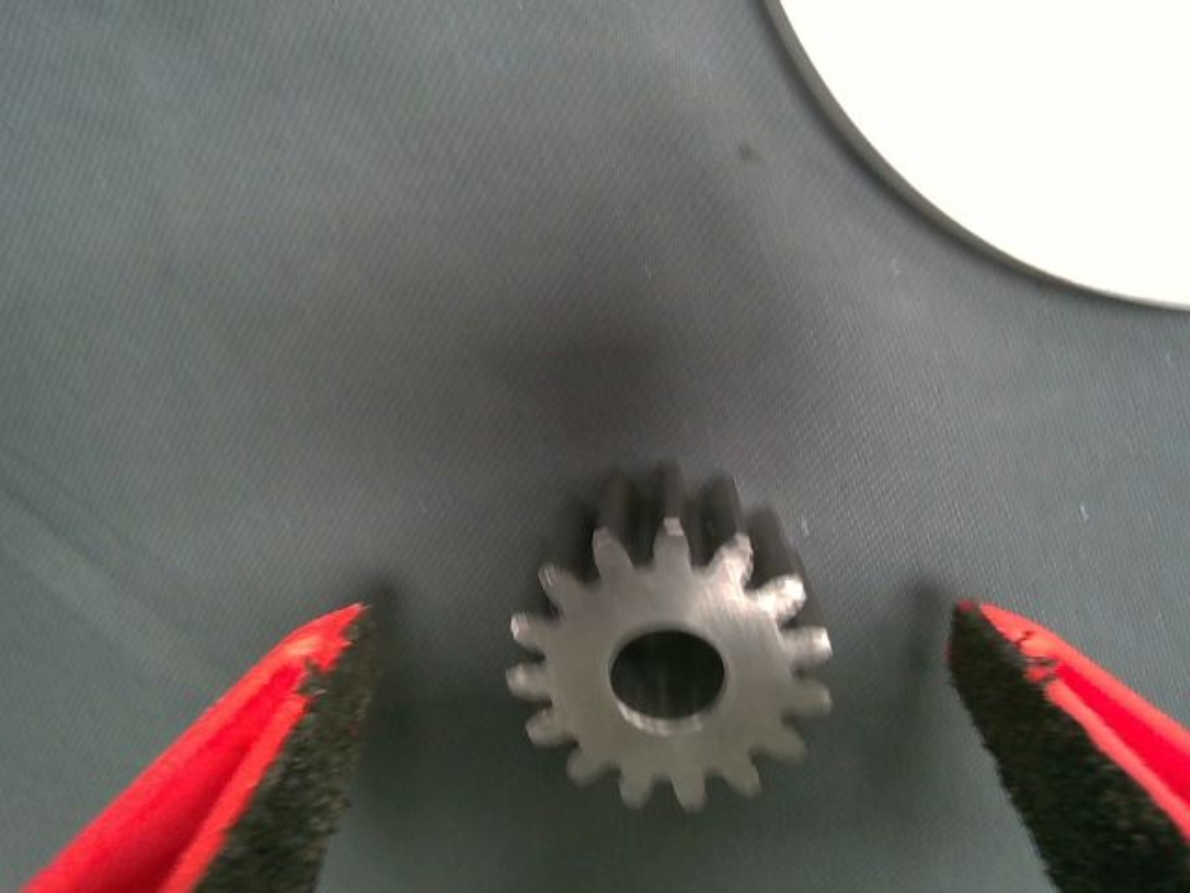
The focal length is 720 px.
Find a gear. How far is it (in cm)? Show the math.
Location: (672, 674)
Edge pixels: (569, 772), (782, 538)
Apparent size = sqrt((782 - 569)^2 + (772 - 538)^2) = 316 px
Actual size: about 4.4 cm
Distance from the camera = focal length * actual size / apparent size = 720 * 4.4 / 316 = 10.0 cm
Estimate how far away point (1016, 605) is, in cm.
11.0
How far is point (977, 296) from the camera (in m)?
0.096
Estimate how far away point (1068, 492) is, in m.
0.104
